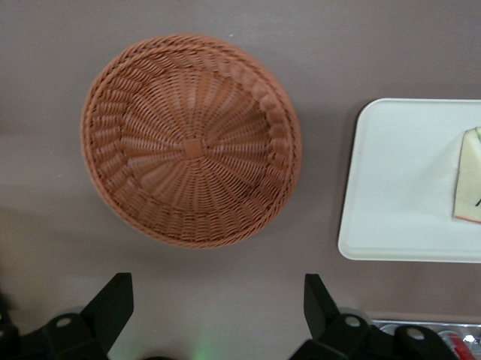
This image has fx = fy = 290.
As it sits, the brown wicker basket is 6.0 centimetres tall.
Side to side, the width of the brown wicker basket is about 28.7 centimetres.
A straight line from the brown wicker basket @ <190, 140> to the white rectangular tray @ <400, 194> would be 33.2 centimetres long.
